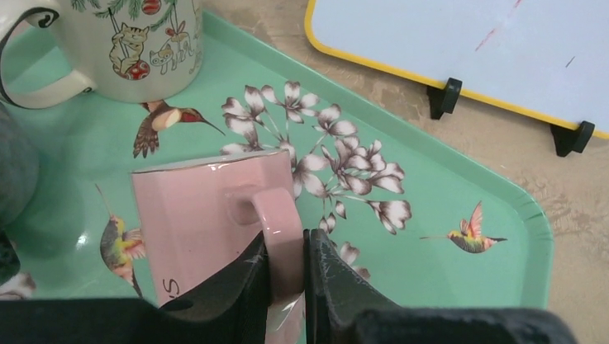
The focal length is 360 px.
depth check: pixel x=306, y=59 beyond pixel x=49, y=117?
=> Yes
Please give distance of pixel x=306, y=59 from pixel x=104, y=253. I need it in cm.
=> 23.2 cm
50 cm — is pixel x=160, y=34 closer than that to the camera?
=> Yes
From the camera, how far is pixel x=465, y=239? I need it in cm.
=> 29.4 cm
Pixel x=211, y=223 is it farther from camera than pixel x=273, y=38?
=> No
